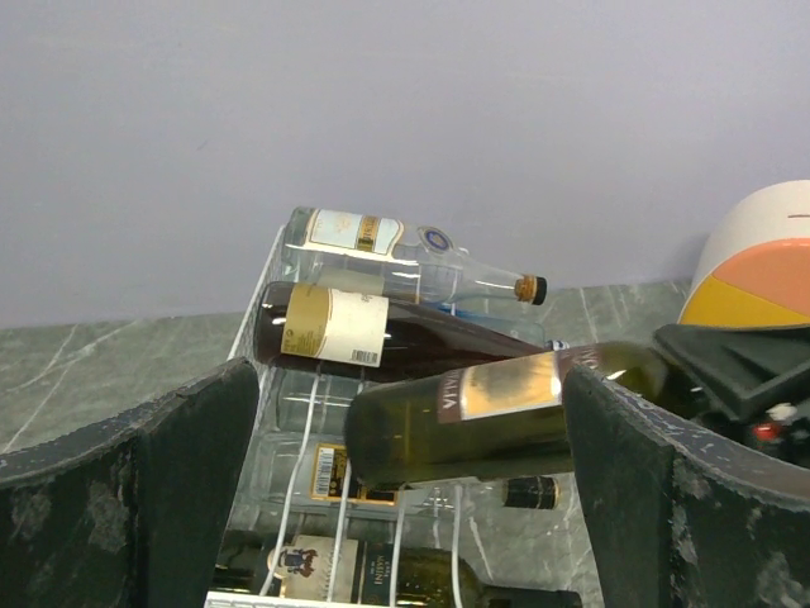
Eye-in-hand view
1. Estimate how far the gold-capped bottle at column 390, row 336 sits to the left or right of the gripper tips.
Estimate: 3.0cm to the left.
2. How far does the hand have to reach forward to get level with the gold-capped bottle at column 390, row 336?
The gold-capped bottle at column 390, row 336 is 18.7cm ahead.
